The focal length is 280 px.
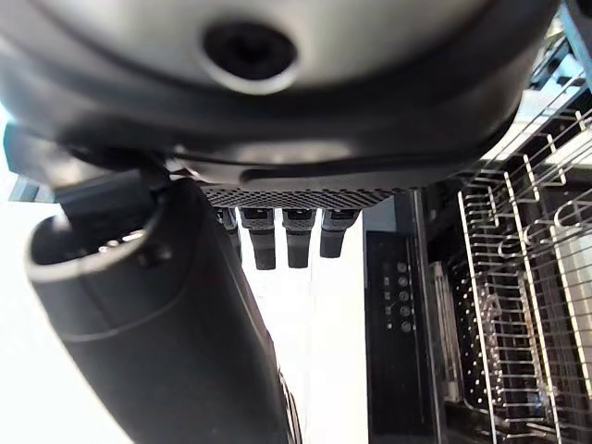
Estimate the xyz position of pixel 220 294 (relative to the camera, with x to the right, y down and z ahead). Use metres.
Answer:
(-0.017, 0.014, 0.062)

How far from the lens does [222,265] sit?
0.206 ft

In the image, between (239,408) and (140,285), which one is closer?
(140,285)

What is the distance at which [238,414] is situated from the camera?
2.83 inches

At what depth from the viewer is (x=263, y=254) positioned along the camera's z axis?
175mm

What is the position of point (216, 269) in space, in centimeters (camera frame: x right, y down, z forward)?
(-1.7, 0.8, 6.1)

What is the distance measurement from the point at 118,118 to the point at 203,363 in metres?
0.050

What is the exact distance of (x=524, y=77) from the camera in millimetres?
48

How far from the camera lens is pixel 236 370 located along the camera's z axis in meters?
0.067

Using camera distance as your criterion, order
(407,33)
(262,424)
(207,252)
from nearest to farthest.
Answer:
(407,33), (207,252), (262,424)

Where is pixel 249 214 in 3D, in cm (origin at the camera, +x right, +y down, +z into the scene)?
(-2.4, -0.9, 14.4)

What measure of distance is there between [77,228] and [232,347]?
0.040 m

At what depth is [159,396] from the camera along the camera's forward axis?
0.059m

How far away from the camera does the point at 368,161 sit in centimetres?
6.0

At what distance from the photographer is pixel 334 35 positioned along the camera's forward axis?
0.038 m

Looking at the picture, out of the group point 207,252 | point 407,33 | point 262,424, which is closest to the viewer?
point 407,33

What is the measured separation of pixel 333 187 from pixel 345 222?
9.4 centimetres

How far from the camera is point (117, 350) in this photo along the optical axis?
5.2 centimetres

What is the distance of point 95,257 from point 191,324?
21 mm

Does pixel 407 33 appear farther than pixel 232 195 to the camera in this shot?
No

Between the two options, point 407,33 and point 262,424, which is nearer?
point 407,33
